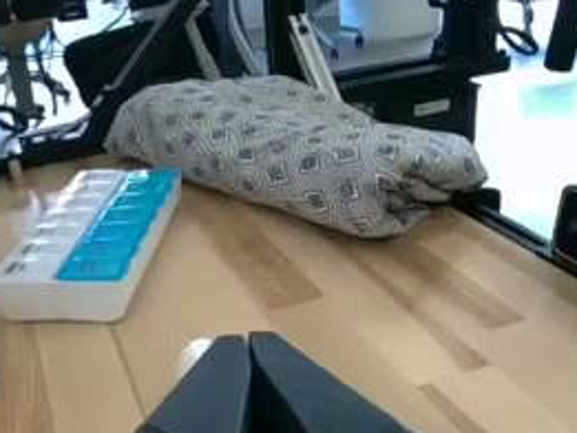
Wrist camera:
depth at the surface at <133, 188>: 56 cm
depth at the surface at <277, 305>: 46 cm
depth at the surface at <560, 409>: 36 cm
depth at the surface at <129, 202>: 54 cm
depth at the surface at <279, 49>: 80 cm
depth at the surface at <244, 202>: 61 cm
